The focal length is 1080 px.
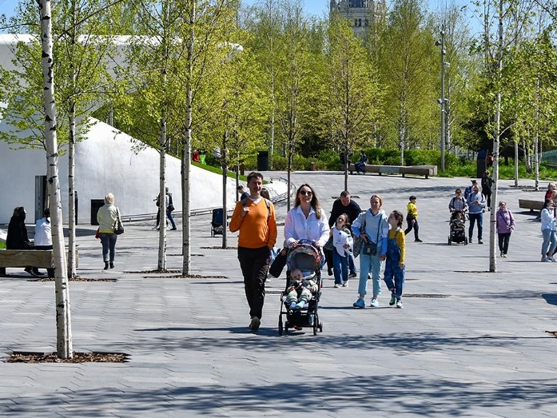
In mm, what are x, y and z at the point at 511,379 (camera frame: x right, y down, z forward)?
(2014, 1470, 9379)

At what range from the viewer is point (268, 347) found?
36.3 ft

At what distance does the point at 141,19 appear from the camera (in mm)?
21994

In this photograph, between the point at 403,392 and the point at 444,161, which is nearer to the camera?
the point at 403,392

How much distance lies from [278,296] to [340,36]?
38.7 metres

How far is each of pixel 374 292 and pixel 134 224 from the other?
27585mm

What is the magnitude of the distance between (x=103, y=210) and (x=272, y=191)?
28021 mm

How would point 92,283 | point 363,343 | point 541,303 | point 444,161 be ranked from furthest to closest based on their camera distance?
point 444,161, point 92,283, point 541,303, point 363,343

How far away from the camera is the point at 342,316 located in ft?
47.1

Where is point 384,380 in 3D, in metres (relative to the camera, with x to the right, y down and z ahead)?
(0.90, 1.45, 9.16)

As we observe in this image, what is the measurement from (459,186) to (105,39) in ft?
109

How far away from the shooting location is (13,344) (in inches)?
432

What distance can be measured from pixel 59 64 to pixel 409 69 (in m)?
55.5

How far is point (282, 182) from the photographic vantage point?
5643 cm

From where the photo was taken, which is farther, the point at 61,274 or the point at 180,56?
the point at 180,56

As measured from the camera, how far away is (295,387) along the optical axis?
8.64 metres

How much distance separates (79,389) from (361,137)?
42989 millimetres

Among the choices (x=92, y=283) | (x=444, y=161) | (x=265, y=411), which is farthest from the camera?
(x=444, y=161)

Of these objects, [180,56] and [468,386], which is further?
[180,56]

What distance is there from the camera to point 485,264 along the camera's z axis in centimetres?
2593

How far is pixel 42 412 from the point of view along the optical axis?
23.8ft

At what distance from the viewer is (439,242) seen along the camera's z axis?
112ft

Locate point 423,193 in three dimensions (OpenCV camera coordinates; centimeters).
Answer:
(668, -74, 5008)
